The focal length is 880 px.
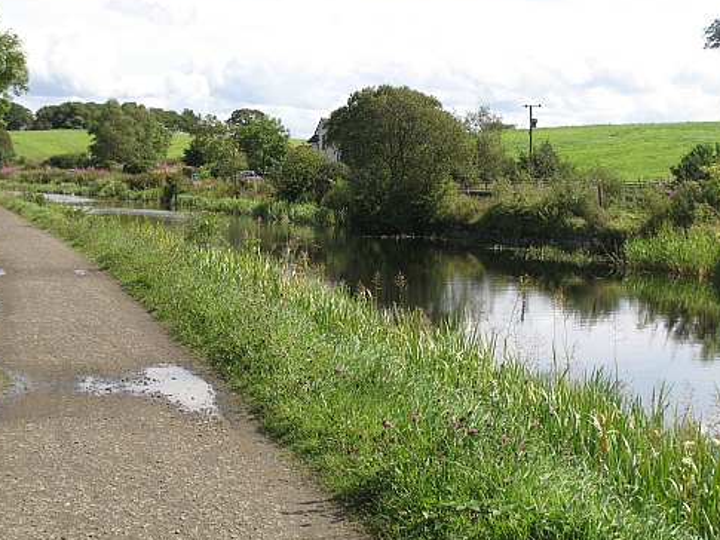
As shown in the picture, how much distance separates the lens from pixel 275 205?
2323 inches

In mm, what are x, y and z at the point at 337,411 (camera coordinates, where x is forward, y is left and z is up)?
(7713, 194, -1239)

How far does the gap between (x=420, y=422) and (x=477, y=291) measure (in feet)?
59.7

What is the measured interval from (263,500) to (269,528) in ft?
1.69

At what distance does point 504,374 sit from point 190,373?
354 centimetres

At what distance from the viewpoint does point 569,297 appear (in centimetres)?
2402

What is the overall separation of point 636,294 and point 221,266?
42.8ft

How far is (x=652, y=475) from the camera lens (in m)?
6.48

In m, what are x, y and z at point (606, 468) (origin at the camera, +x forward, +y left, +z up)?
(6.39, -1.80, -1.45)

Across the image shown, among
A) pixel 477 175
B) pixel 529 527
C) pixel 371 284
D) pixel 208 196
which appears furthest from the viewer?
pixel 208 196

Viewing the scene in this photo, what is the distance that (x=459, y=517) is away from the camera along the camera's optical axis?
5288mm

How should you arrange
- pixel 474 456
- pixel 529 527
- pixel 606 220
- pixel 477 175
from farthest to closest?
pixel 477 175
pixel 606 220
pixel 474 456
pixel 529 527

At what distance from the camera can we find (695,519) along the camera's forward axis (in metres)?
5.77

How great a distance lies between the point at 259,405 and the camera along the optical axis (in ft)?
27.9

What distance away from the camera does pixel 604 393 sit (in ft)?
30.9

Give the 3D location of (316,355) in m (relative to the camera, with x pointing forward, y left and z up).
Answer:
(9.36, 0.45, -0.90)

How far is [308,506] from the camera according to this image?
5.97 meters

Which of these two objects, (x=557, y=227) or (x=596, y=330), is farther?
(x=557, y=227)

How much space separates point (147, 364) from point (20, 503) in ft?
15.1

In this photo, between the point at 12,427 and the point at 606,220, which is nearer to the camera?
the point at 12,427

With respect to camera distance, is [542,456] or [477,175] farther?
[477,175]

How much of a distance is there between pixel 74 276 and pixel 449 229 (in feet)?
95.1

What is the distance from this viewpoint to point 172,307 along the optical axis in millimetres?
13783
